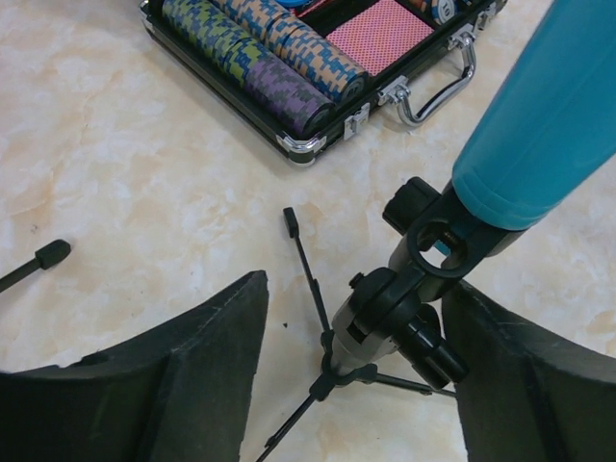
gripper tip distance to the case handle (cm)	23.8
